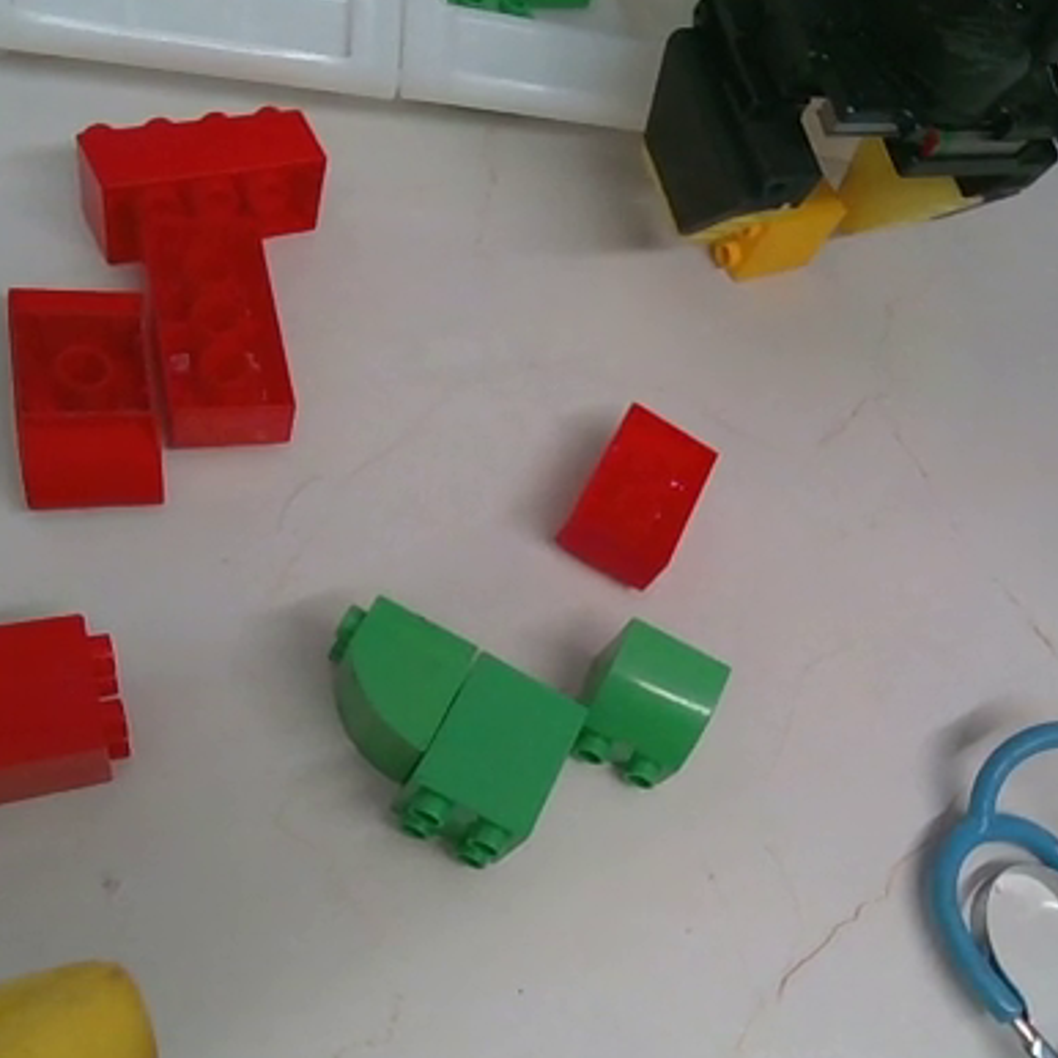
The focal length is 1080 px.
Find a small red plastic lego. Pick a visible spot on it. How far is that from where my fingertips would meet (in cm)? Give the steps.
Where the fingertips would meet: pixel (685, 1016), depth ≈ 9.4 cm
Small red plastic lego: pixel (83, 404), depth ≈ 26.7 cm
Forward = object depth - fingertip depth = 26.7 - 9.4 = 17.3 cm
Right of the fingertips ≈ -14.7 cm
Down from the fingertips ≈ -8.8 cm
Total distance = √(forward² + right² + down²) = √(17.3² + (-14.7)² + (-8.8)²) = 24.3 cm
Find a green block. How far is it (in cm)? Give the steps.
Position in the image: (656, 686)
Opposite edges: (616, 763), (678, 638)
Size in the image = √((678 - 616)² + (763 - 638)²) = 140 px
Actual size ≈ 3.9 cm
Depth = focal length · actual size / size in the image = 1080 · 3.9 / 140 = 30.1 cm
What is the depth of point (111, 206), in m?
0.289
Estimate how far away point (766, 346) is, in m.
0.396
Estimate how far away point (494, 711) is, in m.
0.268
